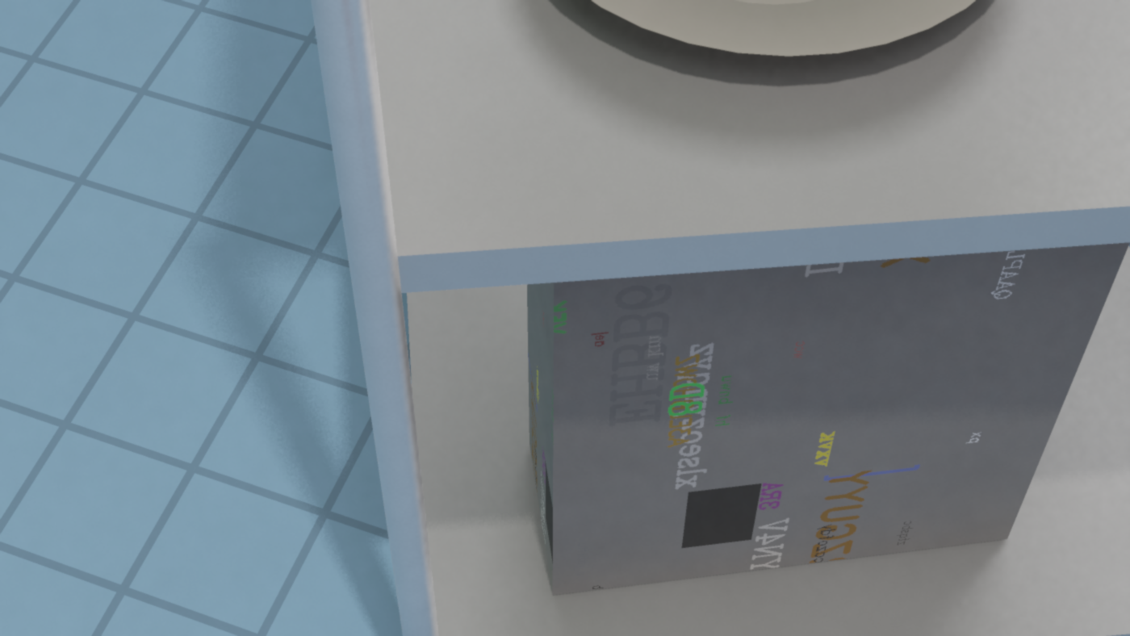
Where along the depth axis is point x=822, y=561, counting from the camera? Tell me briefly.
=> 67.2 cm.
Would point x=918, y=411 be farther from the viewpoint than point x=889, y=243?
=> Yes.
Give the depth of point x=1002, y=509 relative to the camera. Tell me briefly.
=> 65.9 cm or so.
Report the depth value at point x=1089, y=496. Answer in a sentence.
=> It's 69.0 cm away.
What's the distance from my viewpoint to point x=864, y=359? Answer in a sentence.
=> Point x=864, y=359 sits about 56.6 cm away.
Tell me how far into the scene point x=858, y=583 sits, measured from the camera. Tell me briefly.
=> 66.8 cm from the camera.
